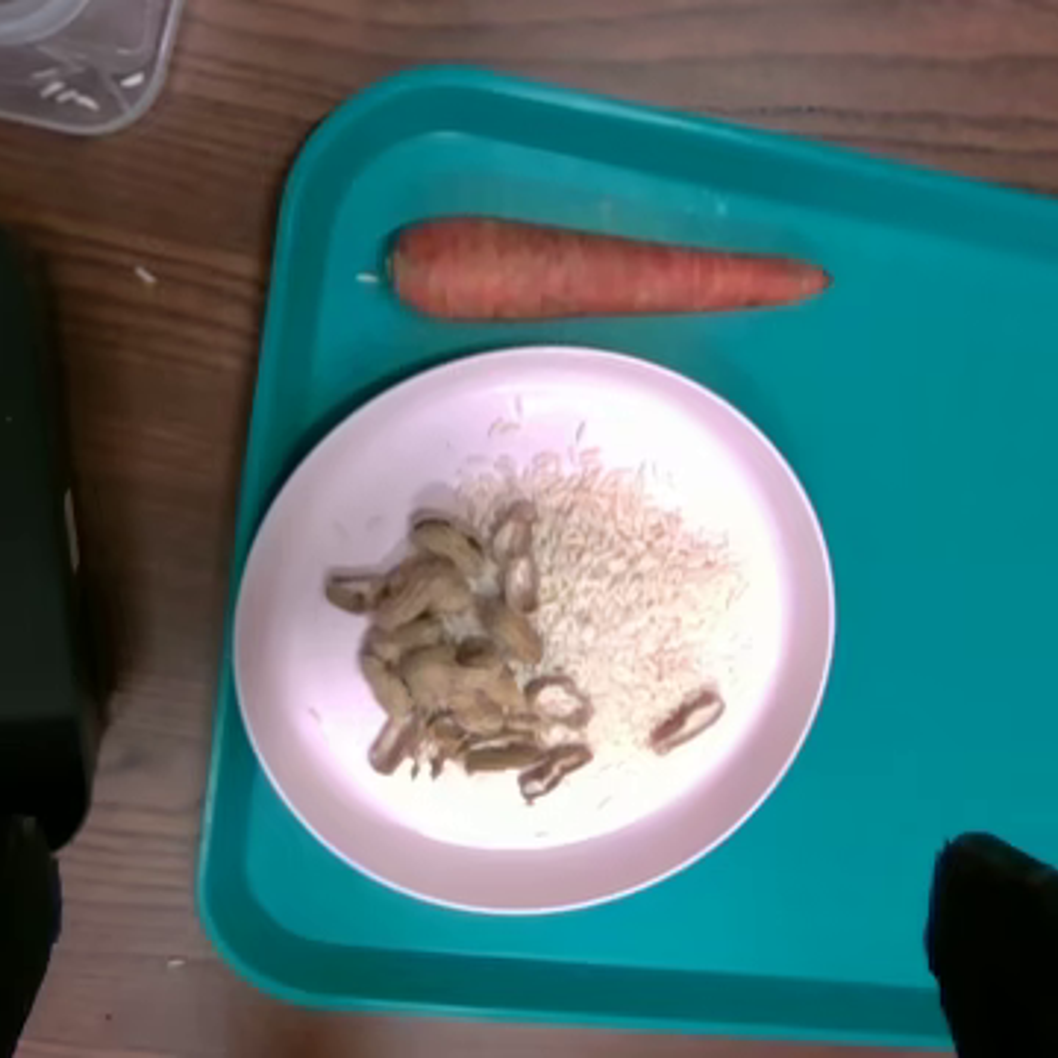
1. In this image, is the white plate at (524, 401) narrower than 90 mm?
No.
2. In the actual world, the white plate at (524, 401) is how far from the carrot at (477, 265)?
Roughly 43 mm.
